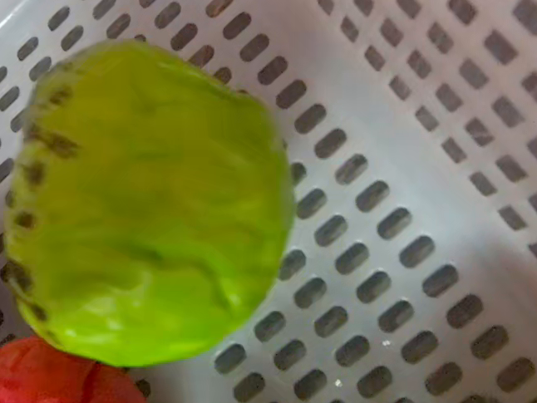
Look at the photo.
1. Swinging the camera to the right, is the yellow-green fruit at <151, 188> lost from view earlier or later than the middle of the current shot?
earlier
2. If you were moving the yellow-green fruit at <151, 188> instead, would you move it left or right, as the camera sees it, to put it dead centre?
right
